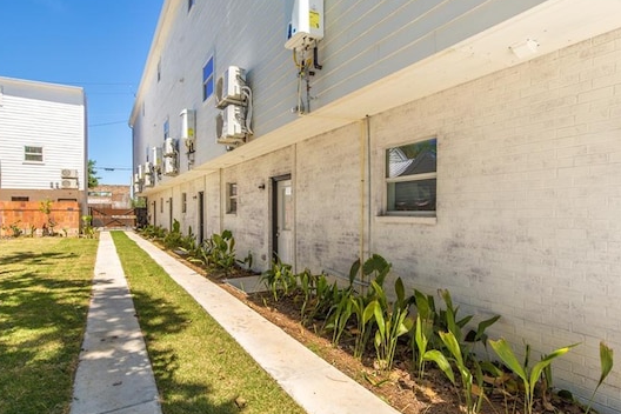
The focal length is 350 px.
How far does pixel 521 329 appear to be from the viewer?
10.6 feet

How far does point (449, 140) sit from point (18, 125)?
21.8 meters

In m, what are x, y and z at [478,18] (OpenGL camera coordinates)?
(1.22, 1.38, -2.69)

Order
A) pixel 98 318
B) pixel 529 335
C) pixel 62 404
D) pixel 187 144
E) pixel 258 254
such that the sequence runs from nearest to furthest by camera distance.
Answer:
pixel 62 404
pixel 529 335
pixel 98 318
pixel 258 254
pixel 187 144

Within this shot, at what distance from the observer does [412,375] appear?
3.30 meters

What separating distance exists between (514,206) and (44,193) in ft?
72.4

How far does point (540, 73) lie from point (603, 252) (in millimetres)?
1531

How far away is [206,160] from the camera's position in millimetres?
9451

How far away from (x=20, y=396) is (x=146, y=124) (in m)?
20.8

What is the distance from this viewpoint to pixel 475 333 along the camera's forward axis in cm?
330

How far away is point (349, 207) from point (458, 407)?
299 centimetres

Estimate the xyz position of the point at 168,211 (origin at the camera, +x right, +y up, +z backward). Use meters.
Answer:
(-7.63, -0.23, -18.08)

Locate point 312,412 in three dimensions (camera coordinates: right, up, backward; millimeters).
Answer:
(6, -1582, -2641)

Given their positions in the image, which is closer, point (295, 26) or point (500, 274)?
point (500, 274)

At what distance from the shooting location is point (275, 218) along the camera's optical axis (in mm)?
7790

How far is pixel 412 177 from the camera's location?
14.4 ft

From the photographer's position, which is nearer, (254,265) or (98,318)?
(98,318)

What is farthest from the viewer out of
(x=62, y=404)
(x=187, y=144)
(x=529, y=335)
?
(x=187, y=144)

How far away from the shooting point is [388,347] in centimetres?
363

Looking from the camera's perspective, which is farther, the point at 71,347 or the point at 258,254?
the point at 258,254

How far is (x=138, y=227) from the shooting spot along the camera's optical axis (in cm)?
2414

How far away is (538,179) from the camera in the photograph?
3116mm

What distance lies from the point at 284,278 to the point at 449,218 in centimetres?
309
